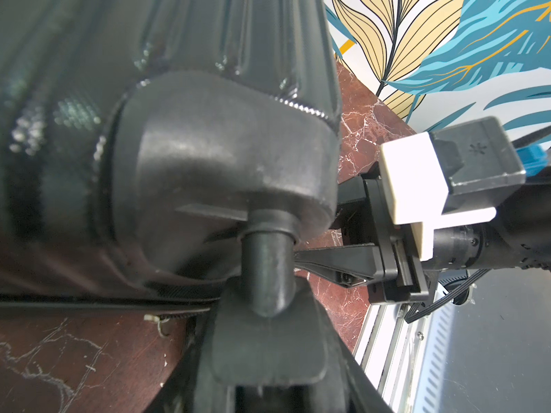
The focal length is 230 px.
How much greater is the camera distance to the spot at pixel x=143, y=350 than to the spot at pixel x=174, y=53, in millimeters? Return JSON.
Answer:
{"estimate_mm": 148}
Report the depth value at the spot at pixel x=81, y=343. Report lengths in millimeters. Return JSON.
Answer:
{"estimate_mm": 195}
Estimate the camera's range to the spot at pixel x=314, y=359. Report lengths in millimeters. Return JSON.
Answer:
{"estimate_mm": 61}
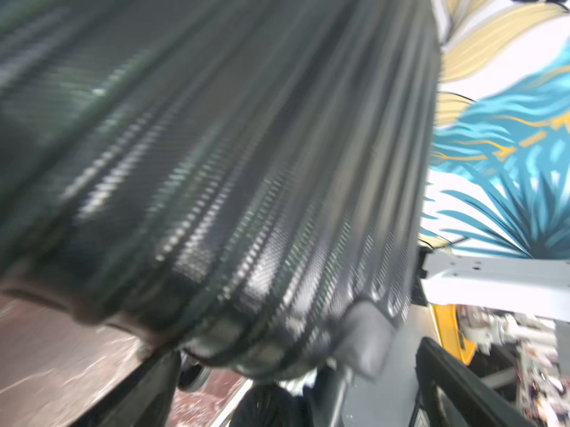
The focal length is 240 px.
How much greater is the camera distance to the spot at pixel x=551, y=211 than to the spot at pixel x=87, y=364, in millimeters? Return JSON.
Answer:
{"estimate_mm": 242}
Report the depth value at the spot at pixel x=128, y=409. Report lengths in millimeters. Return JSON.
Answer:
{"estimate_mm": 69}
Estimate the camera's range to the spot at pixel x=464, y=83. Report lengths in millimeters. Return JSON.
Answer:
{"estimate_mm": 467}
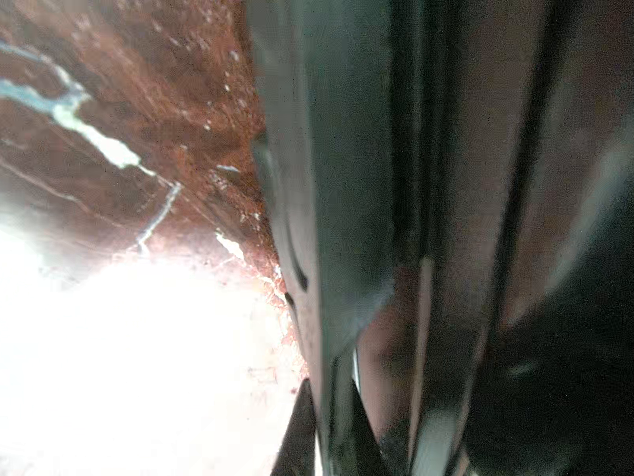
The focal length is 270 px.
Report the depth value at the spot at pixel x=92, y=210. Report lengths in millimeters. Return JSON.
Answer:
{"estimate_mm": 83}
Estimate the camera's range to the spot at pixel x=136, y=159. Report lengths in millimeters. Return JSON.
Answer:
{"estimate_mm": 85}
